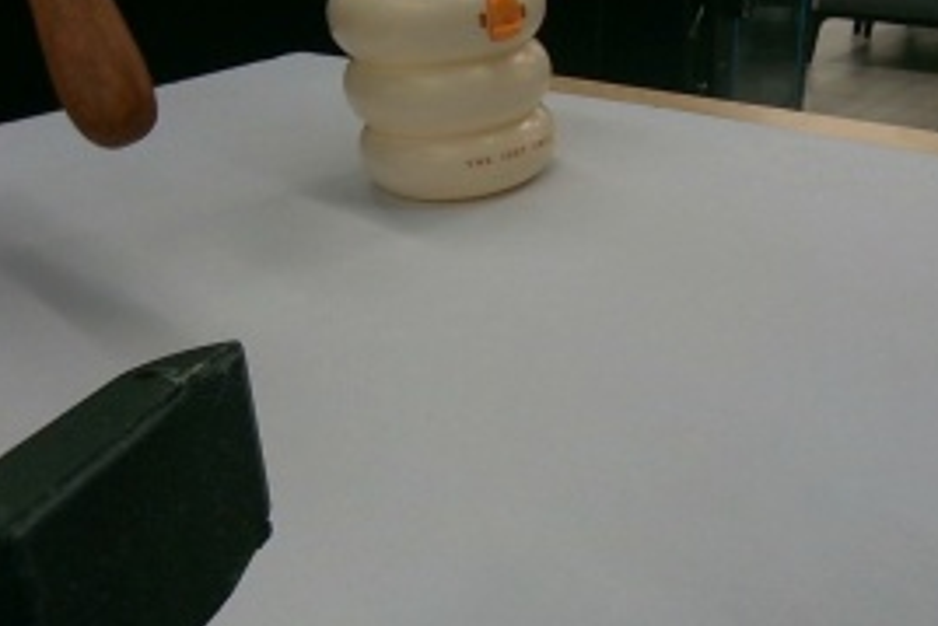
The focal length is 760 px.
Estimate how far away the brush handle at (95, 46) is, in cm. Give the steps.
Physical size ≈ 2.7 cm
Endpoints: (46, 62), (126, 36)
Size in pixels = √((126 − 46)² + (62 − 36)²) = 84 px
Distance = focal length × physical size ÷ size in pixels = 760 × 2.7 ÷ 84 = 24.4 cm
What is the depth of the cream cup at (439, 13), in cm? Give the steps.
Physical size ≈ 9.9 cm
Endpoints: (327, 13), (544, 13)
Size in pixels = 544 − 327 = 217 px
Distance = focal length × physical size ÷ size in pixels = 760 × 9.9 ÷ 217 = 34.7 cm
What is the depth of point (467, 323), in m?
0.28
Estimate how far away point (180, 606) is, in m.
0.07
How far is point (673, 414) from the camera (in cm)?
23.2
